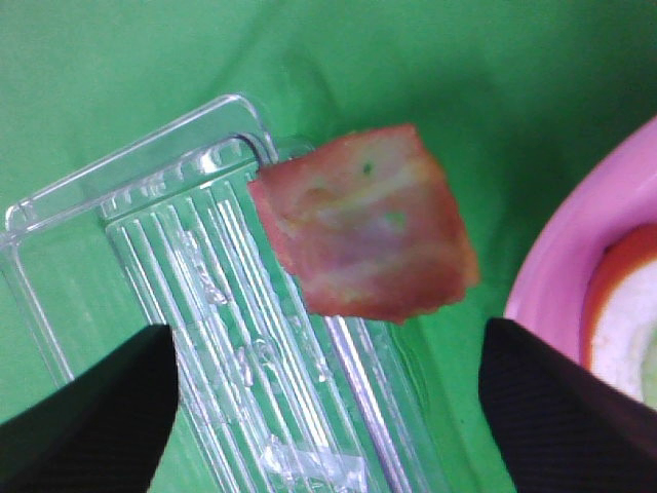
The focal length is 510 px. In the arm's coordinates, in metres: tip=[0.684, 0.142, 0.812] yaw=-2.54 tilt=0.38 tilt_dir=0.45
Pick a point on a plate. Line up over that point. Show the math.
Plate: pixel (614, 200)
Spot straight below the gripper: (401, 247)
Error right in the image ~ 0.065 m
Error up in the image ~ 0.031 m
Image right, in the arm's axes = (cos(yaw), sin(yaw)) = (cos(-2.54), sin(-2.54)) = (-0.824, -0.566)
Image up, in the arm's axes = (-sin(yaw), cos(yaw)) = (0.566, -0.824)
Move = error right * image right + error up * image up = 0.065 * (-0.824, -0.566) + 0.031 * (0.566, -0.824) = (-0.036, -0.062) m
Goal = tip + move = (0.684, 0.142) + (-0.036, -0.062) = (0.648, 0.080) m
Length of the move = sqrt((-0.036)**2 + (-0.062)**2) = 0.072 m
Lined up before moving (within 0.02 m)? 0.072 >= 0.02, so no
